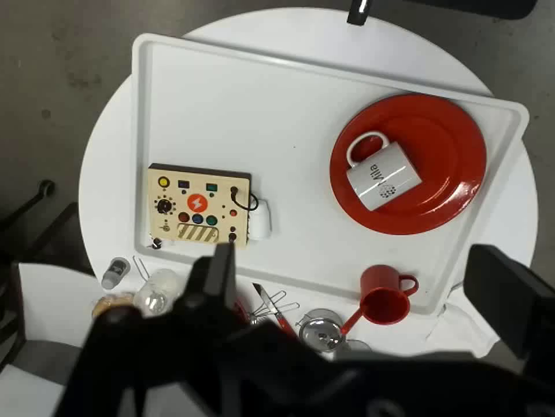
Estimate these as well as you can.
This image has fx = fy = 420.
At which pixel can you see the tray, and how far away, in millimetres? (256, 116), 755 mm
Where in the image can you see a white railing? No white railing visible
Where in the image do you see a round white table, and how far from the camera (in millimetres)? (112, 150), 838 mm
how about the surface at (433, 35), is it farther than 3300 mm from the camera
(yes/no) No
